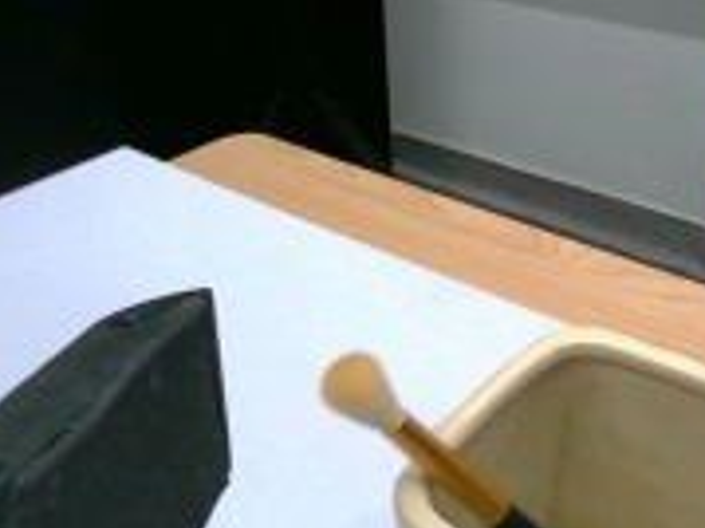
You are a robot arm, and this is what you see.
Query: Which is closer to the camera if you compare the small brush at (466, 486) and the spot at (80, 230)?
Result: small brush at (466, 486)
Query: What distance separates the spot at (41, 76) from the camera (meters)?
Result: 1.456
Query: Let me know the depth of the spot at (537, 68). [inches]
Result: 62.6
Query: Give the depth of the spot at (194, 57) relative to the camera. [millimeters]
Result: 1621
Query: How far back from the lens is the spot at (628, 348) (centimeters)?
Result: 20.5
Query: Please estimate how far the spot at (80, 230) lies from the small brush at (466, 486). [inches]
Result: 15.4
